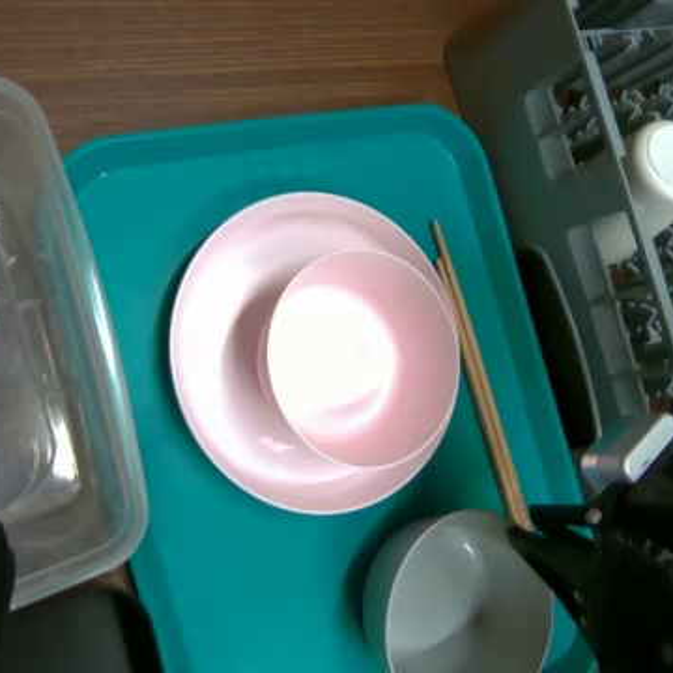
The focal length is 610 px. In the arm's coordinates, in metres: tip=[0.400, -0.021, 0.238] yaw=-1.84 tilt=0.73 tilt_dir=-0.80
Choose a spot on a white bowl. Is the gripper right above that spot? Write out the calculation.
White bowl: at (458, 599)
Spot straight below the gripper: (140, 482)
Error right in the image: about 0.222 m
Error up in the image: about -0.086 m
Image right, in the arm's axes = (cos(yaw), sin(yaw)) = (cos(-1.84), sin(-1.84)) = (-0.266, -0.964)
Image up, in the arm's axes = (-sin(yaw), cos(yaw)) = (0.964, -0.266)
Move = error right * image right + error up * image up = 0.222 * (-0.266, -0.964) + (-0.086) * (0.964, -0.266) = (-0.142, -0.191) m
Goal = tip + move = (0.400, -0.021) + (-0.142, -0.191) = (0.258, -0.212) m
Distance to move = sqrt((-0.142)^2 + (-0.191)^2) = 0.238 m
Lined up (within 0.02 m)? 0.238 >= 0.02, so no
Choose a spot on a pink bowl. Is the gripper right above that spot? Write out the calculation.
Pink bowl: at (363, 348)
Spot straight below the gripper: (140, 482)
Error right in the image: about 0.147 m
Error up in the image: about 0.071 m
Image right, in the arm's axes = (cos(yaw), sin(yaw)) = (cos(-1.84), sin(-1.84)) = (-0.266, -0.964)
Image up, in the arm's axes = (-sin(yaw), cos(yaw)) = (0.964, -0.266)
Move = error right * image right + error up * image up = 0.147 * (-0.266, -0.964) + 0.071 * (0.964, -0.266) = (0.029, -0.161) m
Goal = tip + move = (0.400, -0.021) + (0.029, -0.161) = (0.429, -0.182) m
Distance to move = sqrt(0.029^2 + (-0.161)^2) = 0.164 m
Lined up (within 0.02 m)? 0.164 >= 0.02, so no
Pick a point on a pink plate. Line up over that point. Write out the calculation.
Pink plate: at (296, 227)
Spot straight below the gripper: (140, 482)
Error right in the image: about 0.099 m
Error up in the image: about 0.140 m
Image right, in the arm's axes = (cos(yaw), sin(yaw)) = (cos(-1.84), sin(-1.84)) = (-0.266, -0.964)
Image up, in the arm's axes = (-sin(yaw), cos(yaw)) = (0.964, -0.266)
Move = error right * image right + error up * image up = 0.099 * (-0.266, -0.964) + 0.140 * (0.964, -0.266) = (0.109, -0.133) m
Goal = tip + move = (0.400, -0.021) + (0.109, -0.133) = (0.509, -0.154) m
Distance to move = sqrt(0.109^2 + (-0.133)^2) = 0.172 m
Lined up before the move (within 0.02 m)? 0.172 >= 0.02, so no
